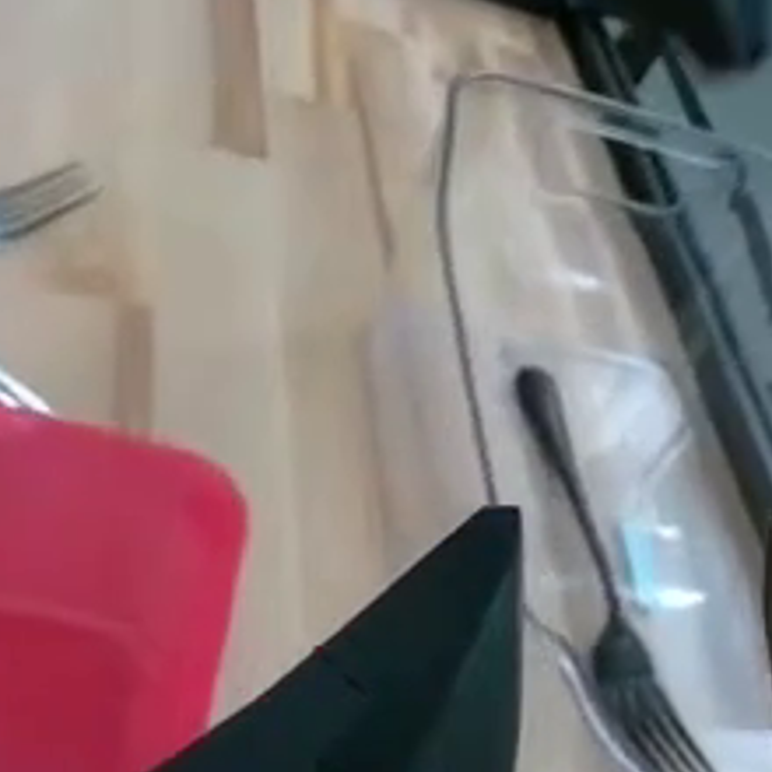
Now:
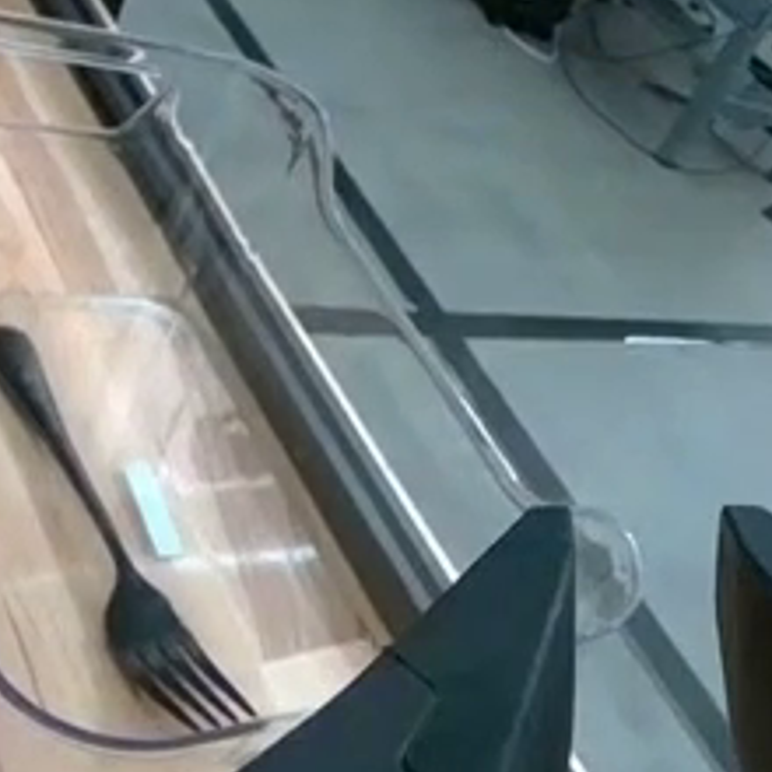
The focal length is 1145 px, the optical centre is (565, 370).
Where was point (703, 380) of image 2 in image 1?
out of view
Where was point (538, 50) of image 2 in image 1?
out of view
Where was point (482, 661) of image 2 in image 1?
on the gripper
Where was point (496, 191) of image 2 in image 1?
out of view
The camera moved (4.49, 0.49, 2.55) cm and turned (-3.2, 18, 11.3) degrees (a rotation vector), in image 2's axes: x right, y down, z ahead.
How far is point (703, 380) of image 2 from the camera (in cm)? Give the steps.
Same point in image 1: out of view, so can't triangulate
Estimated depth ≈ 247.9 cm
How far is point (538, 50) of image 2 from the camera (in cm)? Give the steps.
Same point in image 1: out of view, so can't triangulate
Estimated depth ≈ 352.9 cm
